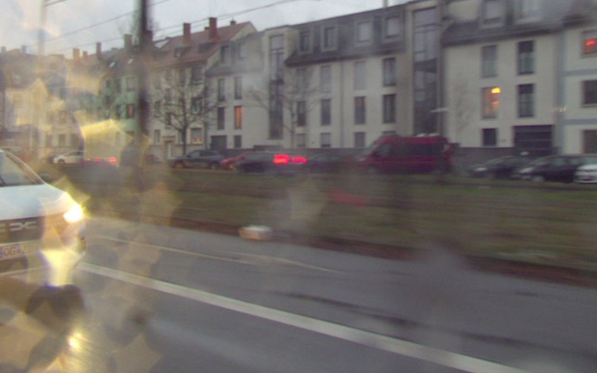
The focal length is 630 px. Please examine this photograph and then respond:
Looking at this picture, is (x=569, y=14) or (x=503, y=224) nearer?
(x=503, y=224)

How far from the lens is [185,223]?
1148 cm

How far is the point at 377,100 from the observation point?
1957 inches

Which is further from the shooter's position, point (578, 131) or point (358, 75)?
point (358, 75)

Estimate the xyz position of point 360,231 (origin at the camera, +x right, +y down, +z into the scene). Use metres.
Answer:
(0.94, 0.65, 9.52)

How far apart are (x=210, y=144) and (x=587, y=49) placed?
38283 millimetres

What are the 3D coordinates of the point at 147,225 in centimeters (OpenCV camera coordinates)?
(-278, 69, 1205)

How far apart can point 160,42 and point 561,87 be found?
977 inches

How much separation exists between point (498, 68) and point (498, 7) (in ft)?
14.1

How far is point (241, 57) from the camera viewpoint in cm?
6220

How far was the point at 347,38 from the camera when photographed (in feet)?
176

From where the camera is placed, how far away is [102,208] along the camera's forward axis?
14.1m

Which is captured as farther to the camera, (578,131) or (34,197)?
(578,131)

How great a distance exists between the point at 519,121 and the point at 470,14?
9.08 metres

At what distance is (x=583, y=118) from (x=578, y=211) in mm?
28058

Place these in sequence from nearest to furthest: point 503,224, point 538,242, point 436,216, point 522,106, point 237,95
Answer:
1. point 538,242
2. point 503,224
3. point 436,216
4. point 522,106
5. point 237,95

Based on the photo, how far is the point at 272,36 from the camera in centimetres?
5807

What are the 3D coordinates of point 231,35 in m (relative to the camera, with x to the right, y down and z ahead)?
(-7.21, -15.91, 68.38)

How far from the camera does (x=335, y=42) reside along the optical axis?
2098 inches

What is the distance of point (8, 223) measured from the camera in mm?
7225

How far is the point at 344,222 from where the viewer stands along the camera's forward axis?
10.7m

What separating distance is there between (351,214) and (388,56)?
38.5 metres

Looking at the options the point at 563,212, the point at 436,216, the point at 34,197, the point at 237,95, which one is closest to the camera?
the point at 34,197
